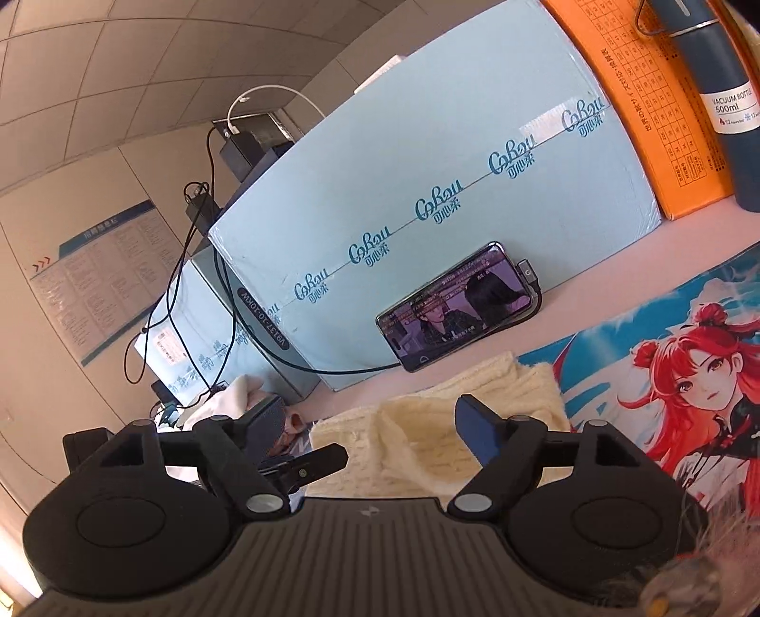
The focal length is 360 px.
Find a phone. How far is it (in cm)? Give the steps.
Position in the image: (484, 294)
Endpoints: (436, 278), (476, 340)
Span in the image = √((476 - 436)² + (340 - 278)²) = 74 px
True span ≈ 7.7 cm
Depth = focal length · true span / span in the image = 360 · 7.7 / 74 = 37.5 cm
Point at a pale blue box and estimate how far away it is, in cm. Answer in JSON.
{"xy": [479, 116], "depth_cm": 28.3}
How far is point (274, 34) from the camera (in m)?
2.275
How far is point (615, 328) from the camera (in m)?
0.227
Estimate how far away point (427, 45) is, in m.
0.262
